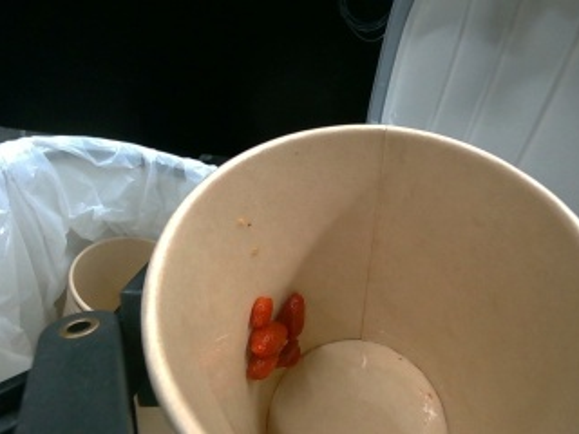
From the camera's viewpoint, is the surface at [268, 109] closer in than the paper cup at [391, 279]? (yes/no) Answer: no
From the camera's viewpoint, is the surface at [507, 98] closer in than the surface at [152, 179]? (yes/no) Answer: yes
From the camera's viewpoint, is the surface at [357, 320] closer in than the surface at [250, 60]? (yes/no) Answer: yes
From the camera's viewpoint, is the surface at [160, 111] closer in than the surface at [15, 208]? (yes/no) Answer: no
